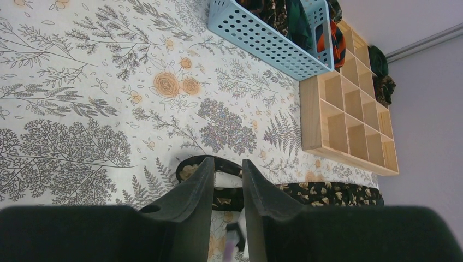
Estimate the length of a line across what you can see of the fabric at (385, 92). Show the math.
Real size ~ 10.1 cm
Endpoints: (383, 76), (387, 106)
Size in pixels = sqrt((387 - 383)**2 + (106 - 76)**2) = 30 px
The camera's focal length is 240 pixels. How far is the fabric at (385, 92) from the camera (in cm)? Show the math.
Depth = focal length * real size / size in pixels = 240 * 10.1 / 30 = 80.8 cm
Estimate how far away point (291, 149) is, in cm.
49.7
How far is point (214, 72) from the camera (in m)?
0.41
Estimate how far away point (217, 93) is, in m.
0.40
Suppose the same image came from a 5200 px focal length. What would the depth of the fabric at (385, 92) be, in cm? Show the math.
Depth = focal length * real size / size in pixels = 5200 * 10.1 / 30 = 1750.7 cm
